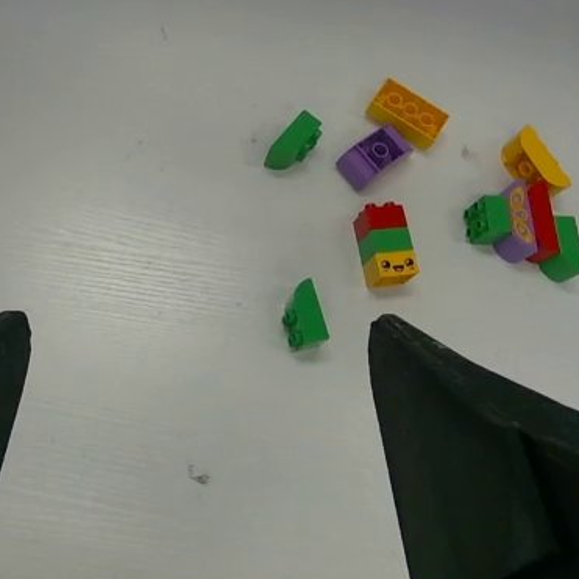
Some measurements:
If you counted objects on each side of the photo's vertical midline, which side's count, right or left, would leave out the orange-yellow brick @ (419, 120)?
left

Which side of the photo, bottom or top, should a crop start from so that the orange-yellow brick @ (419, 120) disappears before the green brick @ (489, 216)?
top

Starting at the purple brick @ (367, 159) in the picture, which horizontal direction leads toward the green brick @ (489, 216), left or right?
right

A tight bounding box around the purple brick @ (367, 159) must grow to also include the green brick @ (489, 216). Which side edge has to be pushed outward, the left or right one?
right

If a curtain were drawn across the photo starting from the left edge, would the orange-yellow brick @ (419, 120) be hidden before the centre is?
no

